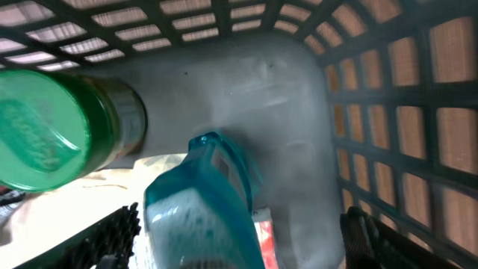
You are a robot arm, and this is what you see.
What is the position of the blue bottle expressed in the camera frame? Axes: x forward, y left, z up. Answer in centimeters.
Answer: (8.2, 1.4, -2.1)
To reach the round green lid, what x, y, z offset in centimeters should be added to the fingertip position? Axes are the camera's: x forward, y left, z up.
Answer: (3.1, 10.0, 3.4)
